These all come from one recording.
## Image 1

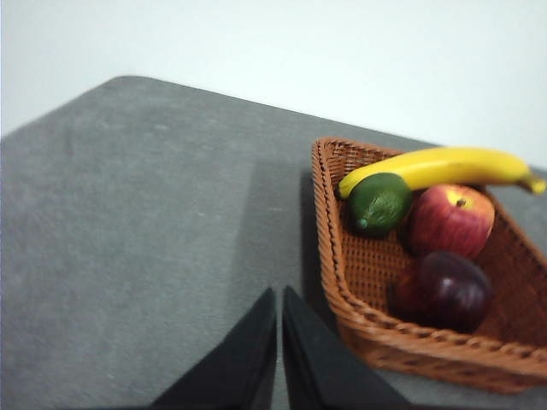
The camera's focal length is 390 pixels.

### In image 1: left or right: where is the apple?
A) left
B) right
B)

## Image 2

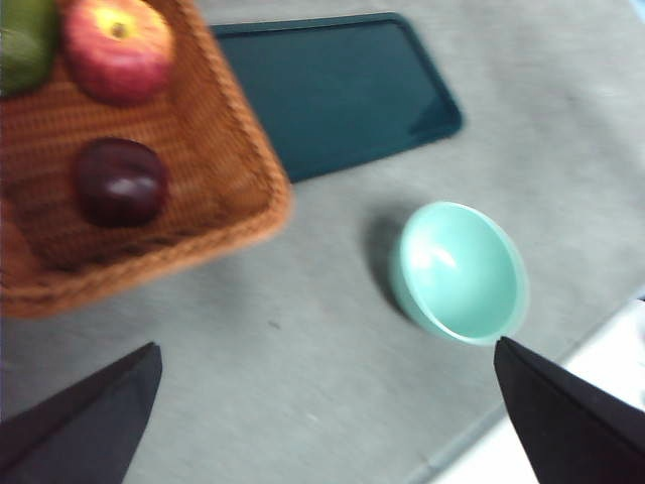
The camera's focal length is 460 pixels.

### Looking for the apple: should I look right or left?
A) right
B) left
B)

